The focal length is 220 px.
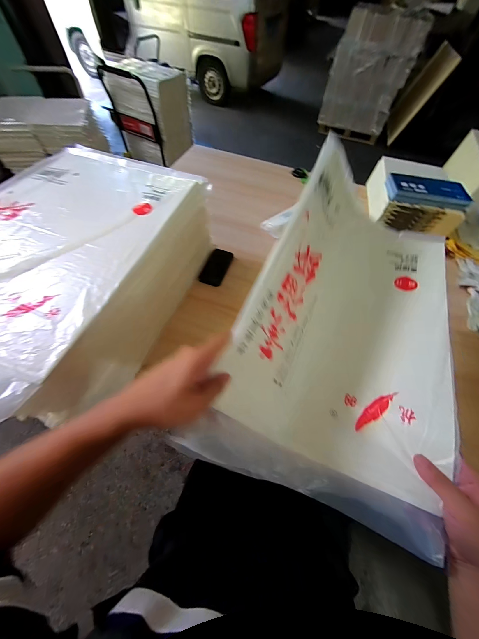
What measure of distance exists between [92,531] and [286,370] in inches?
50.21

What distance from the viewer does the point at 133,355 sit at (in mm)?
488

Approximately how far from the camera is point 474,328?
2.225ft

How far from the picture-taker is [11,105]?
1387 mm

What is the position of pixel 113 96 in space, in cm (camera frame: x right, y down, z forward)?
(-94.7, -167.6, 165.9)

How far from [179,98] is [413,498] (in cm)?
251.9

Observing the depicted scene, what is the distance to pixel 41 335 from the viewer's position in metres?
0.324

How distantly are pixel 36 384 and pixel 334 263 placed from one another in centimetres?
52.6

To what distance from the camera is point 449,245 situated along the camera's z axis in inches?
32.39

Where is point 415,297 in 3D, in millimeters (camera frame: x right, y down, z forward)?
(346, -43, 433)

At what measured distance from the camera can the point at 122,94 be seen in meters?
1.631

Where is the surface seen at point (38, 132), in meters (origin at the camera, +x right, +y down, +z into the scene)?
(-1.280, -1.191, 1.403)

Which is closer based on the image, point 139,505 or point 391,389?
point 391,389

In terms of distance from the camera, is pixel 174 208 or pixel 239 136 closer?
pixel 174 208

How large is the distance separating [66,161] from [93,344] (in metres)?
0.512

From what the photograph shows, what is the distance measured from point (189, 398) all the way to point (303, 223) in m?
0.311

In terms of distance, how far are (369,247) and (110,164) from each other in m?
0.656

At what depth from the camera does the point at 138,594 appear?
23.0 cm

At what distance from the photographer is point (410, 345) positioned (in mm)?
379

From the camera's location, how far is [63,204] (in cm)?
47.3

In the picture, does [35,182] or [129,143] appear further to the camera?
[129,143]

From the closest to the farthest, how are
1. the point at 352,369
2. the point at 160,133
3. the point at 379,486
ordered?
the point at 379,486 → the point at 352,369 → the point at 160,133

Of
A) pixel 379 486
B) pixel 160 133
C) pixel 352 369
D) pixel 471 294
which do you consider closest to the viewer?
pixel 379 486
